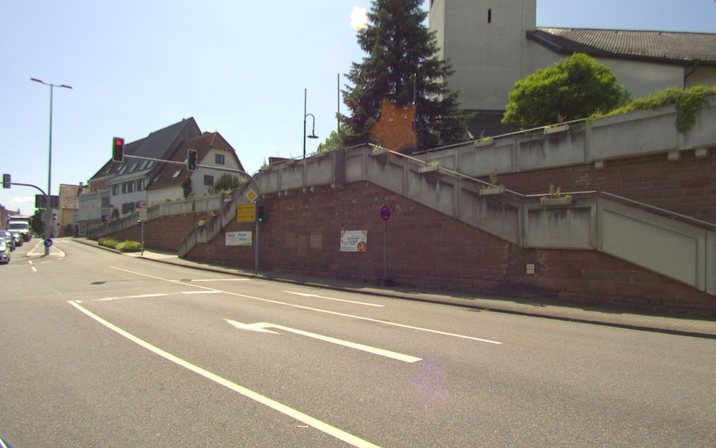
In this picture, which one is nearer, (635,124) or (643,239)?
(643,239)

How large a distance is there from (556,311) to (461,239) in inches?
165

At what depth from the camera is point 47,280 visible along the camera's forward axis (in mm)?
17921

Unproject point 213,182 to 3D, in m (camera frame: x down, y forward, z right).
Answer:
(-4.86, 53.69, -17.48)

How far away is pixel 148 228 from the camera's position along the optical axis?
45.4 meters

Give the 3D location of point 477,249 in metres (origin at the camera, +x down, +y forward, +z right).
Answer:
(0.78, 13.77, 3.72)

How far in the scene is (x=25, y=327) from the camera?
317 inches

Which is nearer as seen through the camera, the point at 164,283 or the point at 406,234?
the point at 406,234

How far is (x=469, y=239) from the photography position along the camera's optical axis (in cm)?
1403

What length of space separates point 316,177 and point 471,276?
840 centimetres

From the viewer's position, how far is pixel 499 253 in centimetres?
1321

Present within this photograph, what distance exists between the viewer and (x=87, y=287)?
15.5 metres

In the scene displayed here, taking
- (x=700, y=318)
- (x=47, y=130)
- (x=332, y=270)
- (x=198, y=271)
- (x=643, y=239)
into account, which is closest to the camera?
(x=700, y=318)

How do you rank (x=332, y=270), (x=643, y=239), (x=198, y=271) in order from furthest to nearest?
(x=198, y=271) → (x=332, y=270) → (x=643, y=239)

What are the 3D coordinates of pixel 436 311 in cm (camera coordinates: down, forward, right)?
(216, 1122, 200)

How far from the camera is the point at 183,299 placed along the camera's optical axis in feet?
39.4

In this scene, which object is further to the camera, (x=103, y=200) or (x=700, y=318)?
(x=103, y=200)

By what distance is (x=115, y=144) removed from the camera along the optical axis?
19025 mm

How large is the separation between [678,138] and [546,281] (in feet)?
16.6

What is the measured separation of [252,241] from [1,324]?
16468 mm

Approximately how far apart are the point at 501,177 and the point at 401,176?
367cm

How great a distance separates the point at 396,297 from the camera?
13736mm

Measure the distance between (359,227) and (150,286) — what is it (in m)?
8.10
